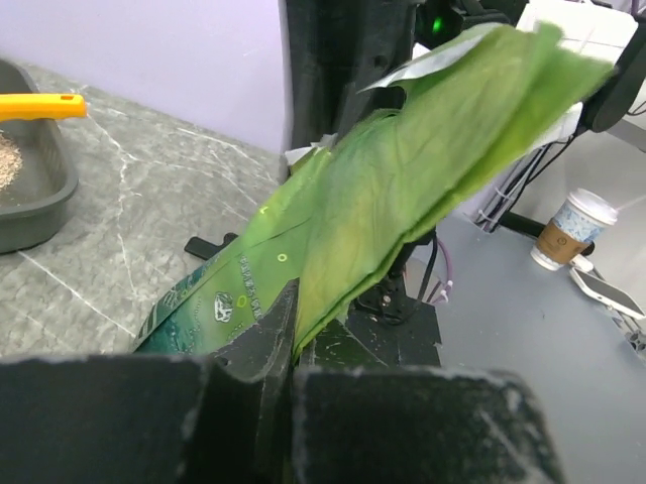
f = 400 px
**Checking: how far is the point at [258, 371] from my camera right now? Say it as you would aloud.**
seven centimetres

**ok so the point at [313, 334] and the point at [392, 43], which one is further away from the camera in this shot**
the point at [392, 43]

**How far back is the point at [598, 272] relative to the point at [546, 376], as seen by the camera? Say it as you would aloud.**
thirty-three centimetres

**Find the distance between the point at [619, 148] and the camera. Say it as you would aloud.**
seventy-nine centimetres

